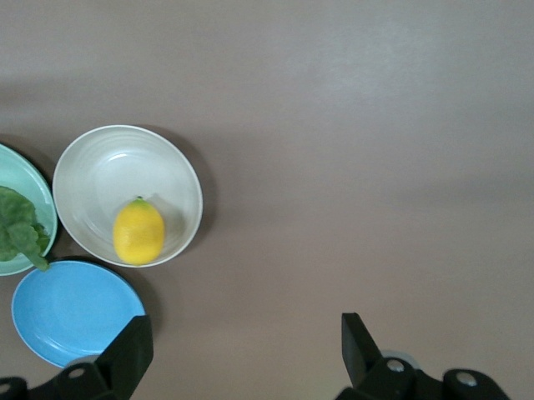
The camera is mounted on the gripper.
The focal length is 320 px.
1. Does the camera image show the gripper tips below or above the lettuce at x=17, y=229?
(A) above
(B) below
(B) below
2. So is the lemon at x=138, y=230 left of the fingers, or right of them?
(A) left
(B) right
(A) left
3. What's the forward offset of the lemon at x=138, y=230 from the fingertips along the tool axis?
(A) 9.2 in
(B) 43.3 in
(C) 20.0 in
(A) 9.2 in
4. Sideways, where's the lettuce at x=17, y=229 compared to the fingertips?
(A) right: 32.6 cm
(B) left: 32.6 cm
(B) left: 32.6 cm
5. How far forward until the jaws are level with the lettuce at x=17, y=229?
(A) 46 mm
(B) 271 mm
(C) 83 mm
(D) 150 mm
(B) 271 mm
